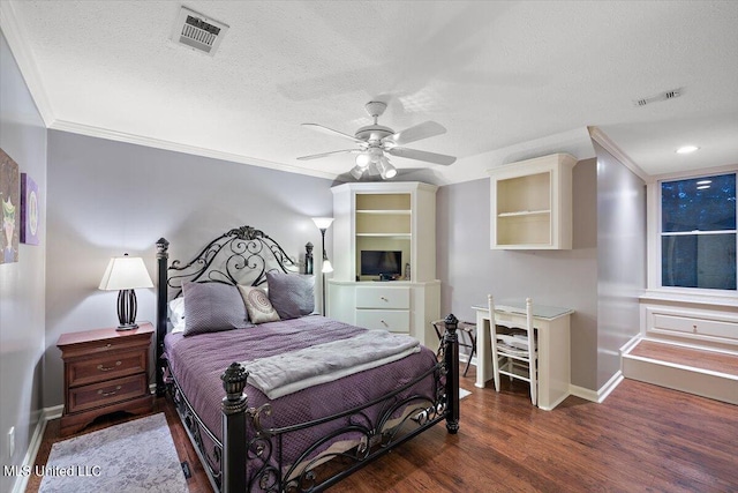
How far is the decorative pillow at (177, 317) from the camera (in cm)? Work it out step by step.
Edges: (176, 298), (178, 332)
Physical size ≈ 32.7 cm
Apparent size = sqrt((178 - 176)^2 + (332 - 298)^2) = 34 px
Focal length ≈ 330 px
Distance = focal length * physical size / apparent size = 330 * 32.7 / 34 = 317.4 cm
